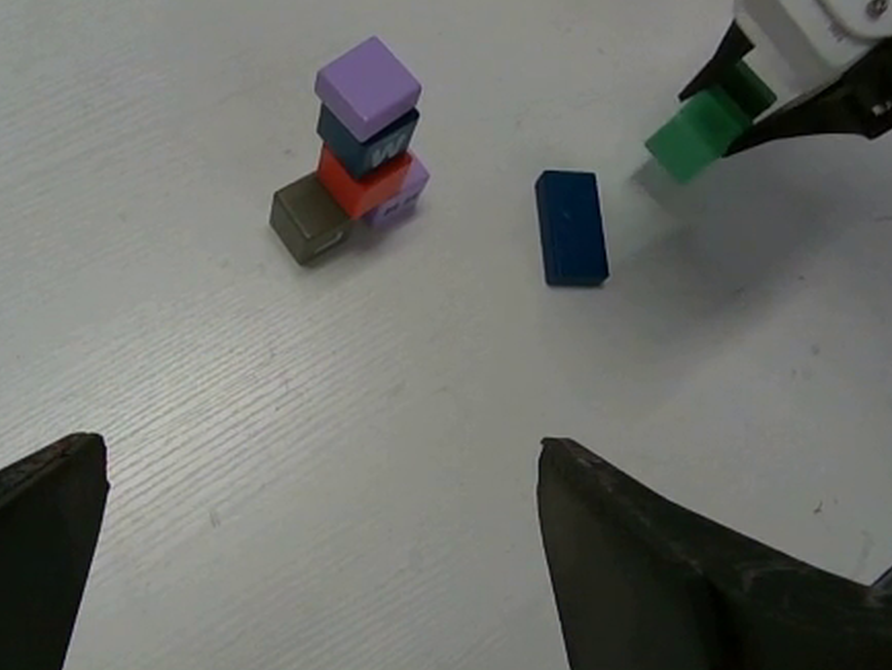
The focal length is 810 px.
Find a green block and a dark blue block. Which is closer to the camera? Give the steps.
Green block: pixel (712, 120), depth ≈ 39.6 cm
Dark blue block: pixel (358, 155), depth ≈ 33.0 cm
Compare the depths: 33.0 < 39.6
Closer to the camera: dark blue block
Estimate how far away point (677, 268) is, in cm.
43.4
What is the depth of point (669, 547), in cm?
9.1
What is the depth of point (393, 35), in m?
0.447
